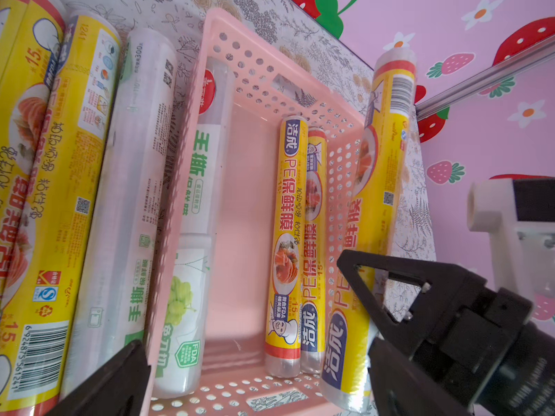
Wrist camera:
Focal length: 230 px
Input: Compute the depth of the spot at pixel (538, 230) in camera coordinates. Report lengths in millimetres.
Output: It's about 158mm away.
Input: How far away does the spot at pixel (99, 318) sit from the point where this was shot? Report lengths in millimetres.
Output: It's about 154mm away.
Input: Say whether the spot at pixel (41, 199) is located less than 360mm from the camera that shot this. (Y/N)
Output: Y.
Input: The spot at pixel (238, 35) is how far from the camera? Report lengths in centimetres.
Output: Somewhere near 23.5cm.
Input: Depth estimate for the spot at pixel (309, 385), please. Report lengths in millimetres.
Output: I'd say 244mm.
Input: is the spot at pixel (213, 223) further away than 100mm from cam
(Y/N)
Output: Y.
